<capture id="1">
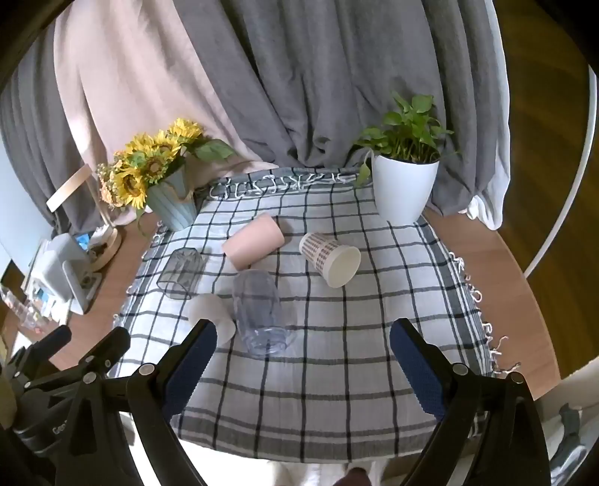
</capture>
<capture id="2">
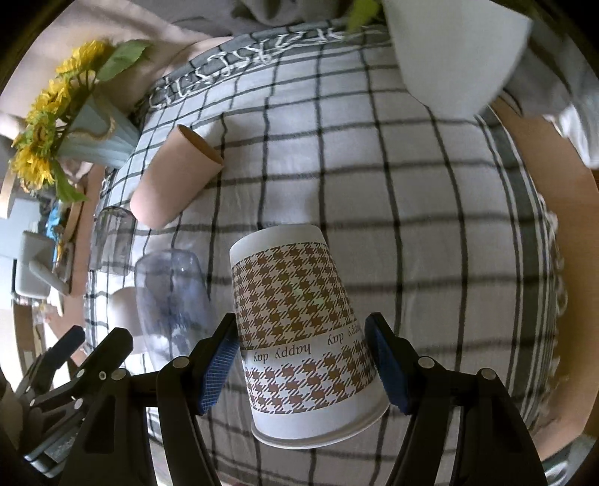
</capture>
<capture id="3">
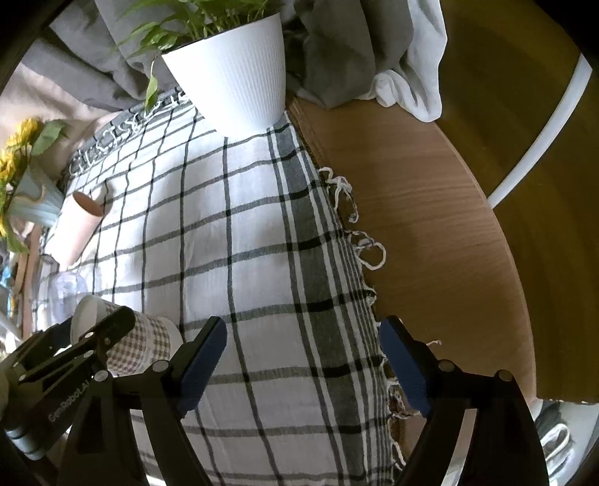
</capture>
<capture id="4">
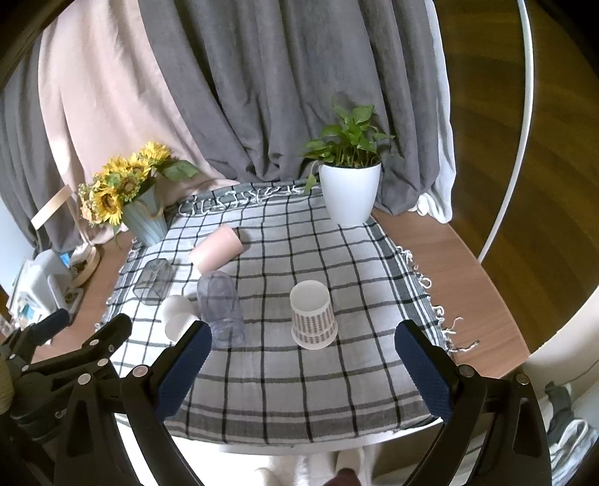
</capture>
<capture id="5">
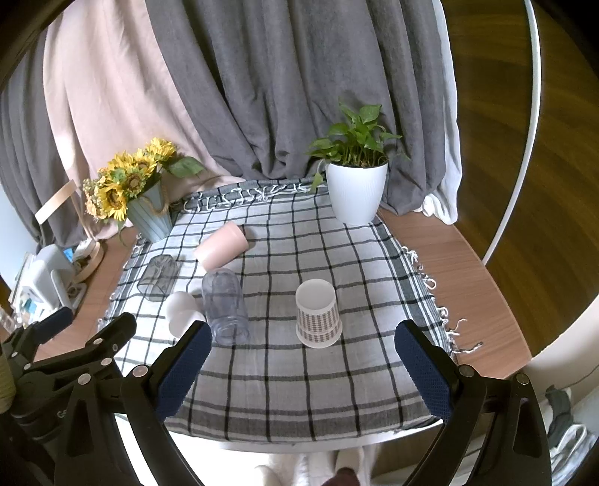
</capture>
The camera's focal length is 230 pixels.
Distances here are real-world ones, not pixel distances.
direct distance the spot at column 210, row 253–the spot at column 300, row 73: 0.456 m
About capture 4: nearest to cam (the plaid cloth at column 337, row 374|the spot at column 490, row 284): the plaid cloth at column 337, row 374
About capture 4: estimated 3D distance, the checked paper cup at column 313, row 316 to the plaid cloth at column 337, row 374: 0.102 m
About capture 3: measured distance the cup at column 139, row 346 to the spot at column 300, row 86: 0.395 m
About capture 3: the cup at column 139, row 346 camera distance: 0.136 m
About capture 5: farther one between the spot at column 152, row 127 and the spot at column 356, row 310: the spot at column 152, row 127
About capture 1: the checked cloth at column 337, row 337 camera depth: 0.326 m
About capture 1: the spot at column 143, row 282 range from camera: 0.446 m
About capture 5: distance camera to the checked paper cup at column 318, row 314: 0.283 m
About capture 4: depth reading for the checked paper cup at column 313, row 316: 0.285 m
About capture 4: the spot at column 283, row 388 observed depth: 0.291 m
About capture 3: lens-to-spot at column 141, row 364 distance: 0.134 m
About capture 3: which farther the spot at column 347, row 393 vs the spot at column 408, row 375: the spot at column 347, row 393
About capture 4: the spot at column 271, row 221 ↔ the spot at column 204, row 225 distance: 0.201 m
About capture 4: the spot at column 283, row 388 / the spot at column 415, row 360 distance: 0.262 m
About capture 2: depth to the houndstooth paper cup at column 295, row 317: 0.087 m
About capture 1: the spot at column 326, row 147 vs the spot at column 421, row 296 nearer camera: the spot at column 421, row 296
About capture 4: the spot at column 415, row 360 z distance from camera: 0.086 m
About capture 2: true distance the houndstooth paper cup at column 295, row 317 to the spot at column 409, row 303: 0.116 m
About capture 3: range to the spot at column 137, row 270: 0.225 m
